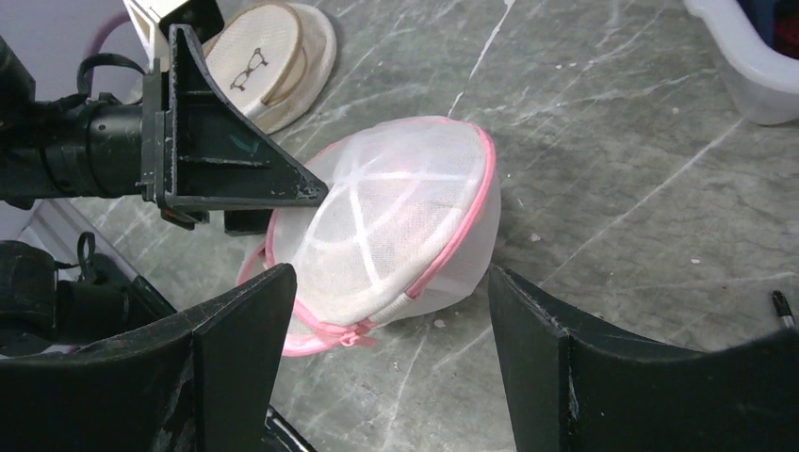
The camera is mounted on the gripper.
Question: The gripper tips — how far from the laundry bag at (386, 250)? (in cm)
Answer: 4.9 cm

